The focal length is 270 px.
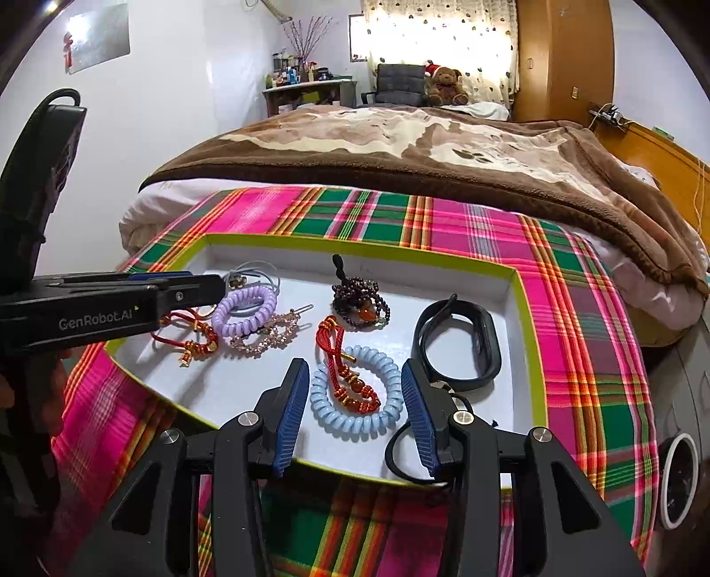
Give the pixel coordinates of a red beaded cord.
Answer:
(344, 368)

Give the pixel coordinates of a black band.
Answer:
[462,341]

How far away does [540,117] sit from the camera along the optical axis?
1.189 meters

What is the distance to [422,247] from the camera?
0.247 metres

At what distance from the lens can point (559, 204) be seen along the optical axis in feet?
1.151

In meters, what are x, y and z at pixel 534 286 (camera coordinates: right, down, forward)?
(0.159, -0.010, 0.202)

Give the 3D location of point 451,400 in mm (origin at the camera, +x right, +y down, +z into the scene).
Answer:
(33, 35, 84)

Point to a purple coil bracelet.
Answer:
[244, 306]

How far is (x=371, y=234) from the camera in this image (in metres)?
0.266

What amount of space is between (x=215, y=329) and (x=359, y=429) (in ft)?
0.393

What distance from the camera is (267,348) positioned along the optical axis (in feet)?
0.567

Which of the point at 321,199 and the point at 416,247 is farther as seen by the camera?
the point at 321,199

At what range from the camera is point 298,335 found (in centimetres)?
18.0

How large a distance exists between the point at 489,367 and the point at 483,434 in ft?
0.273

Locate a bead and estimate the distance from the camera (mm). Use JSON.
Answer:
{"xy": [400, 448], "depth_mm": 125}

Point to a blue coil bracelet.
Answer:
(357, 424)

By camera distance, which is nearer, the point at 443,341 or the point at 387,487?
the point at 387,487

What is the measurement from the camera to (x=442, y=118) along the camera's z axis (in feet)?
3.914

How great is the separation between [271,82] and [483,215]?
2.468 metres

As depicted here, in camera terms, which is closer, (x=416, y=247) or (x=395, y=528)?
(x=395, y=528)

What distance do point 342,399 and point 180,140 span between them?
1797 millimetres

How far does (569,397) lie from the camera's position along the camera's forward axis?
130mm
